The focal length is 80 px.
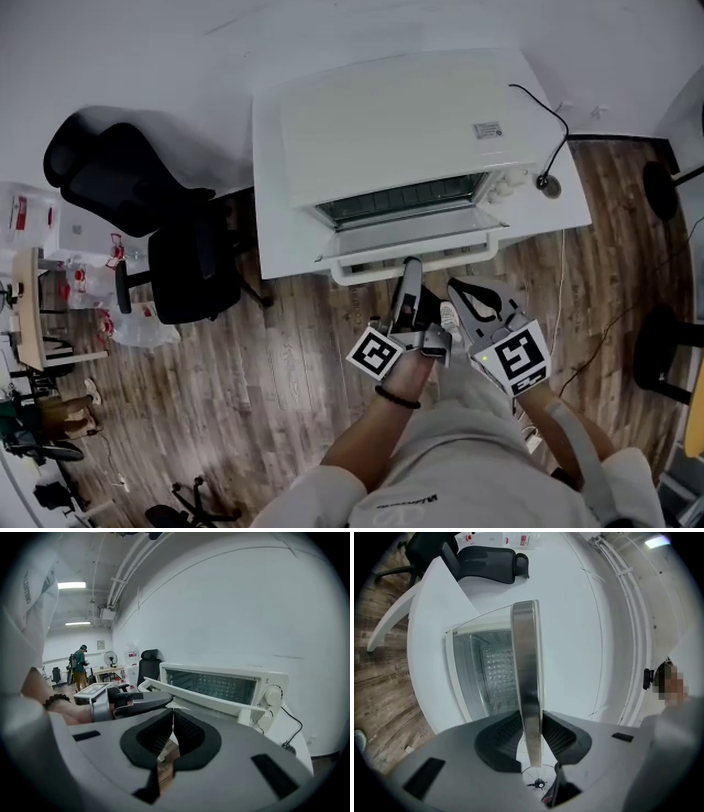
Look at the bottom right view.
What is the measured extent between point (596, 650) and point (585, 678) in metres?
0.41

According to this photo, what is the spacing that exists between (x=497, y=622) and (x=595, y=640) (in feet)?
4.03

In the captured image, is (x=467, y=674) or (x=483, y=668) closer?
(x=467, y=674)

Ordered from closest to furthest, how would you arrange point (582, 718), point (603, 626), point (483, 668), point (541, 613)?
point (483, 668) < point (541, 613) < point (603, 626) < point (582, 718)

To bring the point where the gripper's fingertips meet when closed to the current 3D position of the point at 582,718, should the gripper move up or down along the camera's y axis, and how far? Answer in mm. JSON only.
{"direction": "down", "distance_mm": 719}

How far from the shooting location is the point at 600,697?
44.45 inches

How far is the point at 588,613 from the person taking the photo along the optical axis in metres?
0.81

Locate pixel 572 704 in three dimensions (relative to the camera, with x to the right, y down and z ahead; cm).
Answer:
(55.7, 45.6, 96.9)

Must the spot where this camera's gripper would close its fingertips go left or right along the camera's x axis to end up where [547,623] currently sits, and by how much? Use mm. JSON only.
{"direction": "right", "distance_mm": 151}

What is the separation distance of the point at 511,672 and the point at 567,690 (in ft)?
2.44

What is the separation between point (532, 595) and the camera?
63.3 cm

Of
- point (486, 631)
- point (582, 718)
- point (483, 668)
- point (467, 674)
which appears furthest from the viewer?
point (582, 718)

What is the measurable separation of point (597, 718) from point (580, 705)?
82.6 centimetres

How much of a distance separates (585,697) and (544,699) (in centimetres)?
62.8

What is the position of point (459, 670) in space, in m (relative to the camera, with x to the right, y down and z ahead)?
(-0.212, -0.001, 0.200)

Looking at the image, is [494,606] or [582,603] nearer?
[494,606]

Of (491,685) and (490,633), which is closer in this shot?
(490,633)

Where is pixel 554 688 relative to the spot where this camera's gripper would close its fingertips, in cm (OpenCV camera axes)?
(25.3, 13.7, 74.4)

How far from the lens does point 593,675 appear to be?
0.98 metres

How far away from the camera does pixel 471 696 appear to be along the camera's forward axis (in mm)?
257

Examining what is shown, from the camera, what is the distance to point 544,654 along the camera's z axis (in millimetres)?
762

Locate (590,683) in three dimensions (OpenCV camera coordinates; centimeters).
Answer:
(82.5, 18.4, 98.5)

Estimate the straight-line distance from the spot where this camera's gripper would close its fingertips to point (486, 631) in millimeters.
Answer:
208

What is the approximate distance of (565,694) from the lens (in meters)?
0.90

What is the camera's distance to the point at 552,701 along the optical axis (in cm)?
87.8

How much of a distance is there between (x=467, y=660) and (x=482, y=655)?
0.15 meters

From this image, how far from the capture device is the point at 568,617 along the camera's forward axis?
75.4cm
